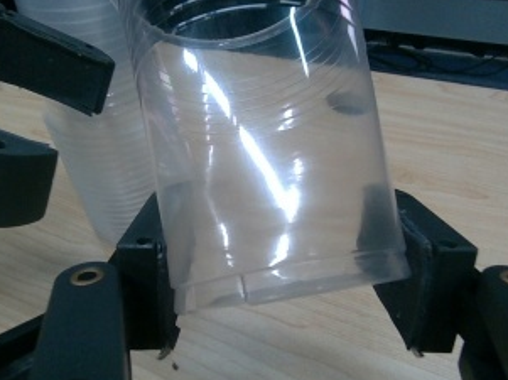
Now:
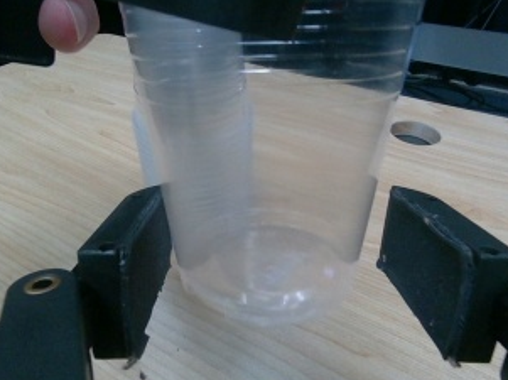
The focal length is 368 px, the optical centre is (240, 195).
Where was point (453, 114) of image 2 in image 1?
[388, 81]
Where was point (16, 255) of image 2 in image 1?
out of view
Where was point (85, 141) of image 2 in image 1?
hidden
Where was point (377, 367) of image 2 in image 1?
[313, 336]
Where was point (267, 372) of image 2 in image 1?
[208, 355]
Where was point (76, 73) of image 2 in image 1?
hidden
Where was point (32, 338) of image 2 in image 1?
on the gripper
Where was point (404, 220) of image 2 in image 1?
on the gripper
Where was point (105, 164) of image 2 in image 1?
hidden
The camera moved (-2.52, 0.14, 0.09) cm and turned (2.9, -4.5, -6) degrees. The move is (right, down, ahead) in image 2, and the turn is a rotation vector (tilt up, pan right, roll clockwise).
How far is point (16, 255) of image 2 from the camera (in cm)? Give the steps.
Match in image 1: out of view, so can't triangulate
Depth ≈ 25.1 cm
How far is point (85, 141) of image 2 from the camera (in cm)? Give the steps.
Match in image 1: hidden, so can't triangulate
Depth ≈ 36.7 cm
